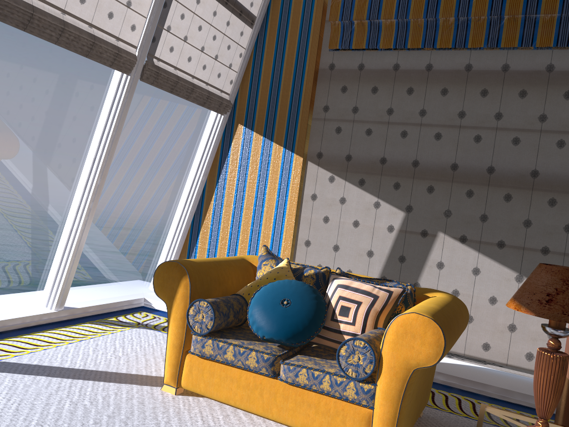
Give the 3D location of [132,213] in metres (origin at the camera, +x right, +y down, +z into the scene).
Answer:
(-9.43, -0.32, 28.59)

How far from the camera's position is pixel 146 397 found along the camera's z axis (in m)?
2.96

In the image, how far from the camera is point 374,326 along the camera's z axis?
2845mm

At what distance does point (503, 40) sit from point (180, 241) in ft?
12.4

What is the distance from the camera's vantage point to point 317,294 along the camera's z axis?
2968 millimetres

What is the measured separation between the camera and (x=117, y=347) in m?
3.79

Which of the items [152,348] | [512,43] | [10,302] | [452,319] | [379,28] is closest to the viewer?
[452,319]

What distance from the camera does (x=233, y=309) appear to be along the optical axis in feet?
10.1

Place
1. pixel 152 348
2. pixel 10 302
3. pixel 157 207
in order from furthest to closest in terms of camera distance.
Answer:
1. pixel 157 207
2. pixel 10 302
3. pixel 152 348

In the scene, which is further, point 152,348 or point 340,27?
point 340,27

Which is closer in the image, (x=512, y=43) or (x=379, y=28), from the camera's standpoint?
(x=512, y=43)

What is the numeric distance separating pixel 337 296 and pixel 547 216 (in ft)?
7.38

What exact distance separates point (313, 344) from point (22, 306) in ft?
29.2

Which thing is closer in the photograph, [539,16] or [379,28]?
[539,16]

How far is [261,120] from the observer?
5255 millimetres

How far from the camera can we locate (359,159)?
4.83 meters

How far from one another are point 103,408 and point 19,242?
83.5 ft

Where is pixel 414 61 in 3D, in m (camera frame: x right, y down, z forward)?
(1.13, -1.48, 4.64)

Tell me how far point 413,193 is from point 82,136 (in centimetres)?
2508

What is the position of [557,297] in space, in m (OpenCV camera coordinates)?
(1.10, 0.33, 2.07)

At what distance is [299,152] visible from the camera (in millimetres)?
5059

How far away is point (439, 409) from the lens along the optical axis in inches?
135

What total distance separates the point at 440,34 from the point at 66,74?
25141mm
